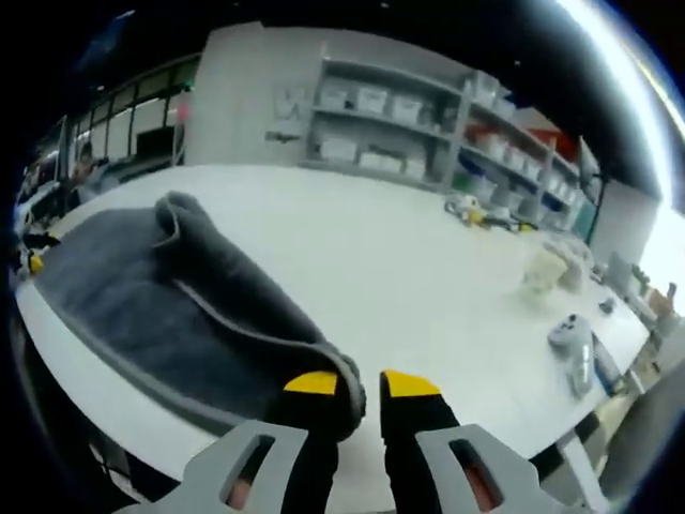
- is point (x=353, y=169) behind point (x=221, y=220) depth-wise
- Yes
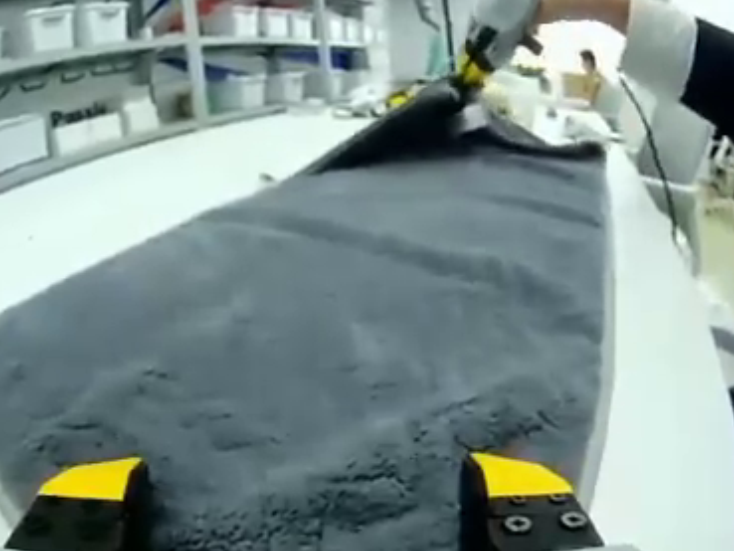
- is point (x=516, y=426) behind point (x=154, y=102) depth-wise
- No
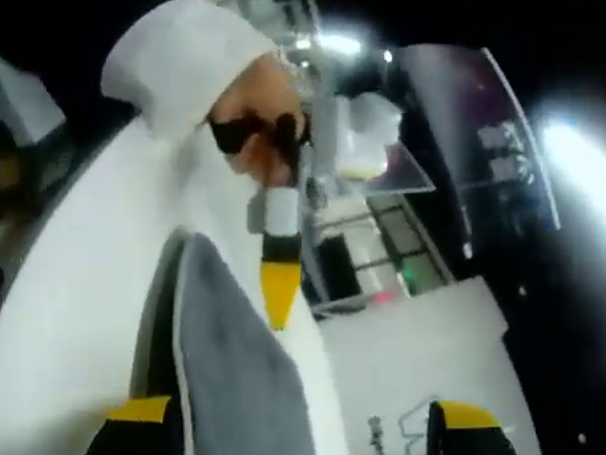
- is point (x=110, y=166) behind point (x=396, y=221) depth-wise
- No
